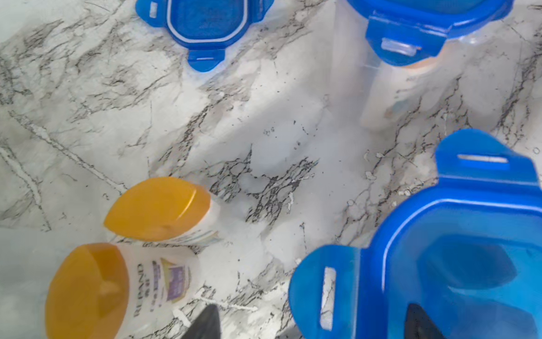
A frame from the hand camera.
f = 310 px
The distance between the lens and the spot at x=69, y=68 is 0.288 m.
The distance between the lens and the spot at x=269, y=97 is 0.267 m.
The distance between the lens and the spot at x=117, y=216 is 0.142 m.
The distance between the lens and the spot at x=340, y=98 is 0.261 m.
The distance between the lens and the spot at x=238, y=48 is 0.279 m.
